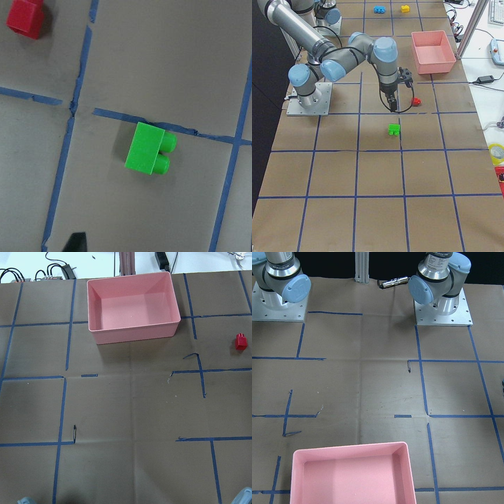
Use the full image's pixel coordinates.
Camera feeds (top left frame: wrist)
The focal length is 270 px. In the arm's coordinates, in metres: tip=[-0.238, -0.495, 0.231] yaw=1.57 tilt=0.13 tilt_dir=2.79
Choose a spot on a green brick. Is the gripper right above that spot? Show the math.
Green brick: at (149, 148)
Going straight down, the gripper lands at: (149, 182)
Offset right in the picture ≈ 0.000 m
Offset up in the picture ≈ 0.049 m
Picture right, in the arm's axes = (cos(yaw), sin(yaw)) = (cos(1.57), sin(1.57)) = (0.001, 1.000)
Picture up, in the arm's axes = (-sin(yaw), cos(yaw)) = (-1.000, 0.001)
Move = offset right × picture right + offset up × picture up = 0.000 × (0.001, 1.000) + 0.049 × (-1.000, 0.001) = (-0.049, 0.000) m
Goal = tip + move = (-0.238, -0.495) + (-0.049, 0.000) = (-0.287, -0.495) m
Distance to move = √((-0.049)² + 0.000²) = 0.049 m
Lined up (within 0.02 m)? 0.049 ≥ 0.02, so no
